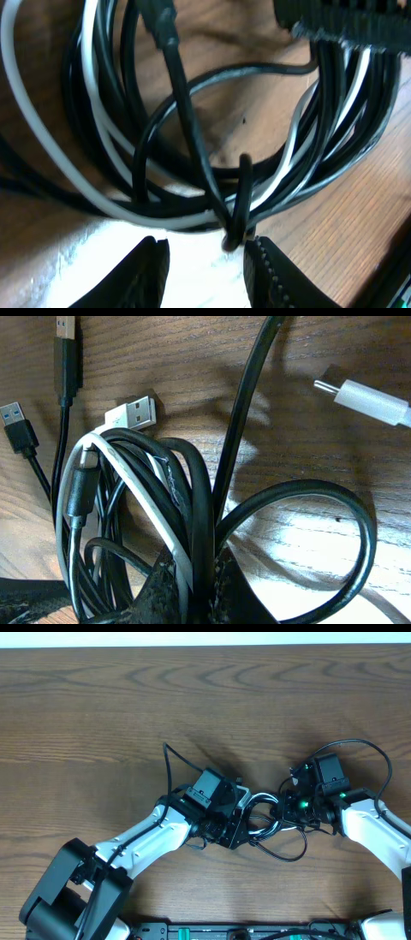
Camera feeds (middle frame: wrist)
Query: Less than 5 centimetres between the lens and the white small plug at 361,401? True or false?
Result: False.
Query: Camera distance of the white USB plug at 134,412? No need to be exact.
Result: 12 centimetres.
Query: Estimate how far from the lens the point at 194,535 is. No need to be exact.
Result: 7 centimetres.
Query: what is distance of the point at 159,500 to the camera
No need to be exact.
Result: 9 centimetres.
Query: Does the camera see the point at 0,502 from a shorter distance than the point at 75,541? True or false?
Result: False.
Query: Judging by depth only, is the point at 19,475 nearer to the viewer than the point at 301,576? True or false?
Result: False.
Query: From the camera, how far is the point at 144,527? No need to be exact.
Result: 15 centimetres.
